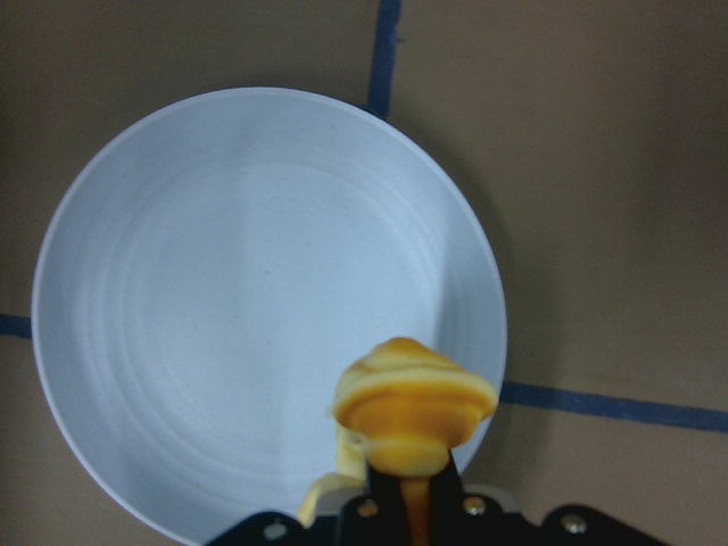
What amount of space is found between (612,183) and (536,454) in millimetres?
129

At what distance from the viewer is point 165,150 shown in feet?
0.744

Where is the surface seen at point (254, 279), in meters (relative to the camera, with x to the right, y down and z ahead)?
(-0.051, 0.003, 0.242)

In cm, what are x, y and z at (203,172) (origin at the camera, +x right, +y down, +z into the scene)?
(-7.3, -4.5, 23.7)

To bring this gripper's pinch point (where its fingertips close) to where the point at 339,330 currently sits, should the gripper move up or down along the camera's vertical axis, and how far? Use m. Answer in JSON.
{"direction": "up", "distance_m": 0.031}

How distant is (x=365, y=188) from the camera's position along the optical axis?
235 millimetres

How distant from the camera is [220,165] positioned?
0.775 ft

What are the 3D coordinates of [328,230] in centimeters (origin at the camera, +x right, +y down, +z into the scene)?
(-1.7, -1.9, 24.0)

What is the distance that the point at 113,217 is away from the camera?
233mm

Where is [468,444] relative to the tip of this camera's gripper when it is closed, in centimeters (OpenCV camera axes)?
(3.3, 1.8, 7.5)

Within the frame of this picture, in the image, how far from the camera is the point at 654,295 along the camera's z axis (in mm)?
239

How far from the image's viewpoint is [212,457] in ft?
0.813

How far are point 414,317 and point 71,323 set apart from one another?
0.501ft

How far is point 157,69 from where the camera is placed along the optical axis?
24.0 centimetres

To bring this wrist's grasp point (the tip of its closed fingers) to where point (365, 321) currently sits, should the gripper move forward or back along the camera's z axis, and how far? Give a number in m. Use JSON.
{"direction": "forward", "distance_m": 0.082}

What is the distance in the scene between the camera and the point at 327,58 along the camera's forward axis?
0.236m

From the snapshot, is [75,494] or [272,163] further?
[75,494]

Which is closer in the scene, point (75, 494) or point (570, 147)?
point (570, 147)

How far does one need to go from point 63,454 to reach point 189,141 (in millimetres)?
164

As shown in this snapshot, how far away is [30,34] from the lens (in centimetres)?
24.1

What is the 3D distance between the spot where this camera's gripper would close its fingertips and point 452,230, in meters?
0.102

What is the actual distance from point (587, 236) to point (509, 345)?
0.199 ft

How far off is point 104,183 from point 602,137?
0.713ft

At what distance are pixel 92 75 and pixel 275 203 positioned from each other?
10.3cm
